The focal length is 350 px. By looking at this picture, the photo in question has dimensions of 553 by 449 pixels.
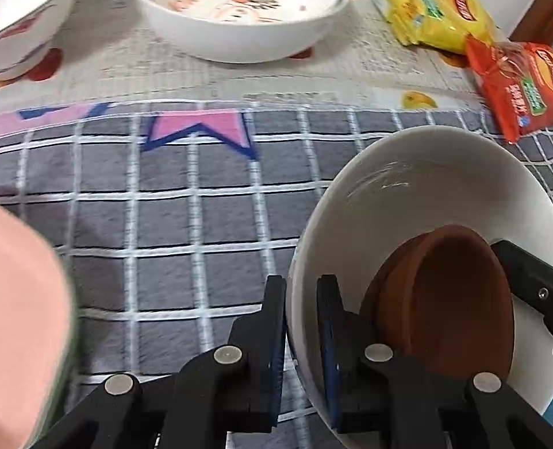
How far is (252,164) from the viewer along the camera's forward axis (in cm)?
24.4

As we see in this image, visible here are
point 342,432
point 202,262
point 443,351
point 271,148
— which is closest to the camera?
point 342,432

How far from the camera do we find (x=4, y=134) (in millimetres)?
205

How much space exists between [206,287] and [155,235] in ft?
0.152

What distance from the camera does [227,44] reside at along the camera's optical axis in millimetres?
233

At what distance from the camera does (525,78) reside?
0.278 meters

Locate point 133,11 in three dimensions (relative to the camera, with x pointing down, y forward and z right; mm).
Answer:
(-221, 304, -157)

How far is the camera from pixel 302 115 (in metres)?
0.261

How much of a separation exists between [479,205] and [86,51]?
13.37 inches

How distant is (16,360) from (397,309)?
0.671 feet

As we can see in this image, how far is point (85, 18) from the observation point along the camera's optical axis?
0.291 m

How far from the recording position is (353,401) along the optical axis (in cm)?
6.9

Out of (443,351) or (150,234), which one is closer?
(443,351)

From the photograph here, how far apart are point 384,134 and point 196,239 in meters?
0.167

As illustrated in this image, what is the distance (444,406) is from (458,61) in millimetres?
421

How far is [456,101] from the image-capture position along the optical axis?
309 millimetres

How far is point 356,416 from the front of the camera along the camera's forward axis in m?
0.067

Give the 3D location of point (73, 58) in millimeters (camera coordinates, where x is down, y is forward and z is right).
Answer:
(-150, 266, -194)

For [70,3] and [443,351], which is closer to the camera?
[443,351]

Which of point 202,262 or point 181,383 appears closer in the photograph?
point 181,383

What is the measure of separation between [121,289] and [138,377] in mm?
54

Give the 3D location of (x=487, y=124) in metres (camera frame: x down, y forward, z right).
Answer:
(-0.101, 0.310, 0.219)

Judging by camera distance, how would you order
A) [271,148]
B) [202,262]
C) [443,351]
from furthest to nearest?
[271,148] > [202,262] > [443,351]
